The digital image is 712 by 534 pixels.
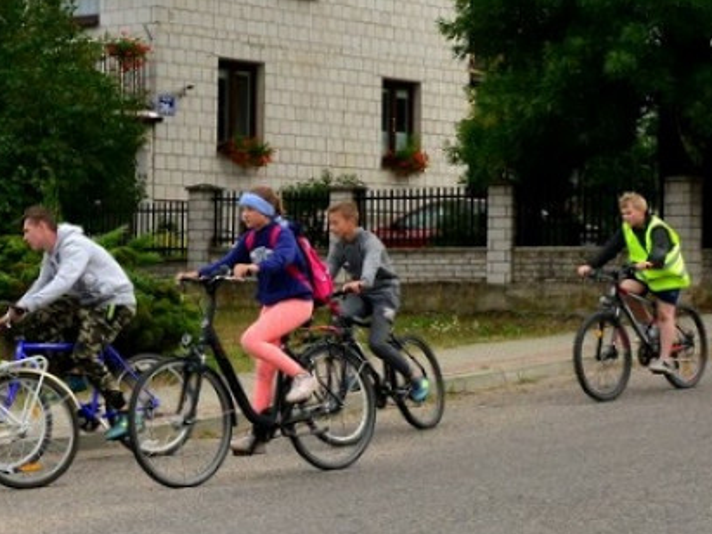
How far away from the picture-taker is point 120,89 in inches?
1335

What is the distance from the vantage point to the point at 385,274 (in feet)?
46.1

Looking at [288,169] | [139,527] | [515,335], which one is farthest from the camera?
[288,169]

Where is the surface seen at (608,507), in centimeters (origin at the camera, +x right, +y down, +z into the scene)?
(132, 125, 1070)

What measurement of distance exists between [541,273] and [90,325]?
50.5 ft

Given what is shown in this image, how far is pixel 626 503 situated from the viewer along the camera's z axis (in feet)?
35.5

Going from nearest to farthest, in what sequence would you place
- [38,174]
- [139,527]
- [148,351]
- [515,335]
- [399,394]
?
[139,527], [399,394], [148,351], [515,335], [38,174]

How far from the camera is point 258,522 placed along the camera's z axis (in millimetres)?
10512

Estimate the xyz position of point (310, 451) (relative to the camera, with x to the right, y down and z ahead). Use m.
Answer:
(-0.28, 1.13, 12.55)

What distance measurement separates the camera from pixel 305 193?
31848 millimetres

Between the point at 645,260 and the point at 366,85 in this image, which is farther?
the point at 366,85

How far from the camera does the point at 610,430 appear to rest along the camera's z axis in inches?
559

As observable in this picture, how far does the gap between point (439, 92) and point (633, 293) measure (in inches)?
1121

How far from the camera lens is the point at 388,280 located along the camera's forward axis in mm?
14026

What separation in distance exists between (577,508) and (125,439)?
2858 mm

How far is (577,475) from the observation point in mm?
11910

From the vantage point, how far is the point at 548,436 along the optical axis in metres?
14.0

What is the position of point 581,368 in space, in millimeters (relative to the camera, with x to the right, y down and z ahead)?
(1770, 795, 16041)

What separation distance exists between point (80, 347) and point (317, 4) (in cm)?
2992

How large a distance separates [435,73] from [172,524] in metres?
34.7

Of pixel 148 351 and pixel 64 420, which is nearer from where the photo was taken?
pixel 64 420

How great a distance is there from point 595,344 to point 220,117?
24716 millimetres
